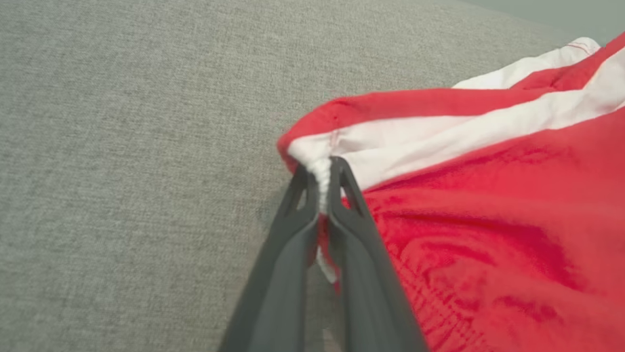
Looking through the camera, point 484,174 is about 16.2 centimeters away.
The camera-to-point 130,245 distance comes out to 11.8 centimeters.
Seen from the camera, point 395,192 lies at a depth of 14.1 centimeters.
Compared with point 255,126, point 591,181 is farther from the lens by 2.6 centimeters.
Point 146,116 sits 14.2 centimeters from the camera.
